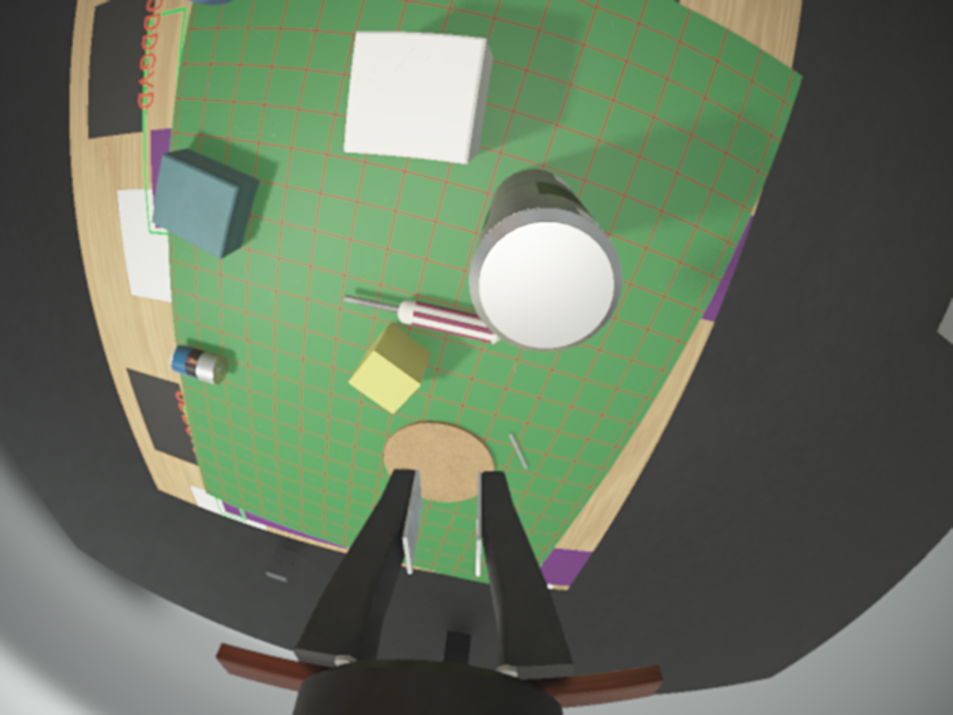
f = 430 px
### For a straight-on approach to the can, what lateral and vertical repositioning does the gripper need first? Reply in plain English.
Needs 3.2 centimetres to the right and 8.3 centimetres up to point at the can.

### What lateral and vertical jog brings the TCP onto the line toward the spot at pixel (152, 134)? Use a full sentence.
Move 24.4 centimetres to the left and 17.6 centimetres up to align with the spot at pixel (152, 134).

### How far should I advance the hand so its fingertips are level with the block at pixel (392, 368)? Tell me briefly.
Approximately 12.2 centimetres.

